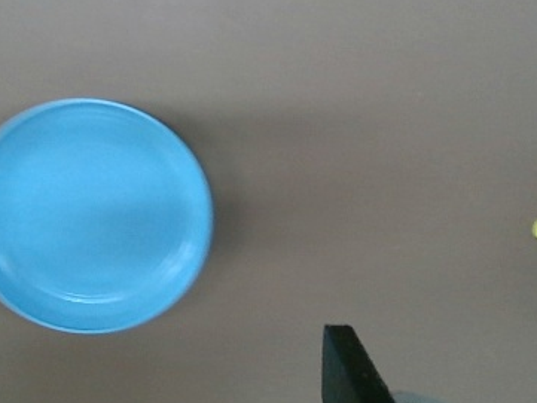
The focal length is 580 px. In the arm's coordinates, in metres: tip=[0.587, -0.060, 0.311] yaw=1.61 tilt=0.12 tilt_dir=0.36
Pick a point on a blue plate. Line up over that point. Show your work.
Blue plate: pixel (88, 201)
Spot straight below the gripper: (163, 124)
Gap right in the picture: about -0.065 m
Gap up in the picture: about -0.067 m
Picture right, in the arm's axes = (cos(yaw), sin(yaw)) = (cos(1.61), sin(1.61)) = (-0.039, 0.999)
Picture up, in the arm's axes = (-sin(yaw), cos(yaw)) = (-0.999, -0.039)
Move = gap right * picture right + gap up * picture up = -0.065 * (-0.039, 0.999) + (-0.067) * (-0.999, -0.039) = (0.069, -0.062) m
New position = tip + move = (0.587, -0.060) + (0.069, -0.062) = (0.656, -0.122) m
Distance to move = sqrt(0.069^2 + (-0.062)^2) = 0.093 m
Already lined up (within 0.02 m)? 0.093 >= 0.02, so no
